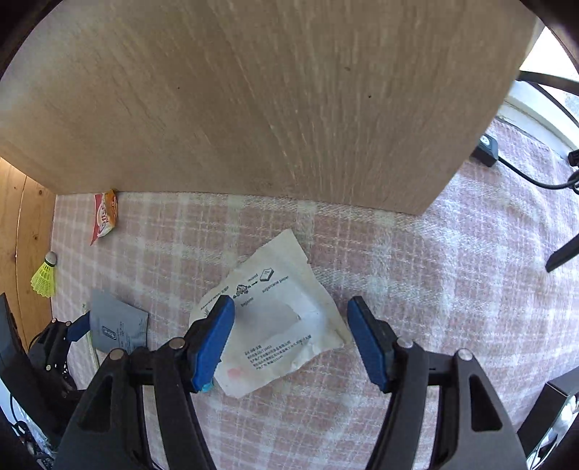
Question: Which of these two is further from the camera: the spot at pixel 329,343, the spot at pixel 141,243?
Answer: The spot at pixel 141,243

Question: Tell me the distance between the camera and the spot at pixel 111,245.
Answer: 6.7 inches

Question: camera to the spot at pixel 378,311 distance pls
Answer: 4.4 inches

